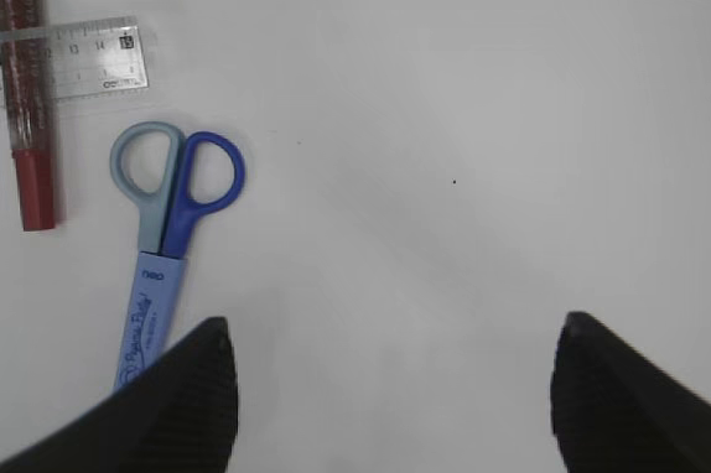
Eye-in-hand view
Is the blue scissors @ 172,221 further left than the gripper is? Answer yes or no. yes
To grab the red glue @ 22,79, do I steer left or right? left
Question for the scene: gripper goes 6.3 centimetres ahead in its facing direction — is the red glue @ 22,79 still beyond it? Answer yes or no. yes
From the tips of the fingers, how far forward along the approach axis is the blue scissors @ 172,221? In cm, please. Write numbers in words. thirteen centimetres
